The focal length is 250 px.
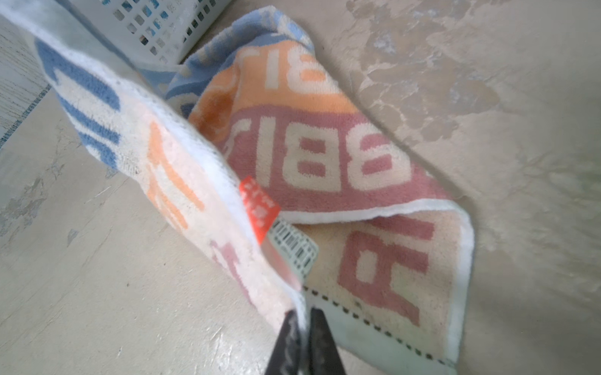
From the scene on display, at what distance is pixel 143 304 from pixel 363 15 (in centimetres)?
27.8

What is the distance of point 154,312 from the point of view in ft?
0.619

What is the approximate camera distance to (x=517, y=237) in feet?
0.385

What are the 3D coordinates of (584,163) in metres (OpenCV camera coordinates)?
(0.133, -0.011, 0.117)

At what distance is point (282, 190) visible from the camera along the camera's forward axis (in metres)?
0.140

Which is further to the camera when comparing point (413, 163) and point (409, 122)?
point (409, 122)

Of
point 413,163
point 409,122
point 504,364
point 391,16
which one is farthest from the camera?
point 391,16

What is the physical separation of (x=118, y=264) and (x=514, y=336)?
272mm

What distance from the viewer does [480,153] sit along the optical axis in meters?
0.137

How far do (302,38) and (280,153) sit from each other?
0.110 metres

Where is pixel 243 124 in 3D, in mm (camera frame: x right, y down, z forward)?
(-35, -36, 158)

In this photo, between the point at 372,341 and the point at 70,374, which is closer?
the point at 372,341

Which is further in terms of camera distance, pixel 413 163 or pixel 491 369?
pixel 413 163

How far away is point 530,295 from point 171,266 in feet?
0.711

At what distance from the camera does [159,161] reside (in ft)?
0.394

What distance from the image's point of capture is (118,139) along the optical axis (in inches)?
5.12

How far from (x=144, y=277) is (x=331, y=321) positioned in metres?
0.163

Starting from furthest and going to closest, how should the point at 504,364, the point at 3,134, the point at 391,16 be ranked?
1. the point at 3,134
2. the point at 391,16
3. the point at 504,364

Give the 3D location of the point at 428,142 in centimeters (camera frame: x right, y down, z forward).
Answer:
(7.7, -2.6, 15.1)

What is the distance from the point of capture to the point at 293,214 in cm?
13.5

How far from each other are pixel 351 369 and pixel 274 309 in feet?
0.188

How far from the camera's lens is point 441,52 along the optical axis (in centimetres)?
16.9

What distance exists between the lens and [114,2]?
225 millimetres
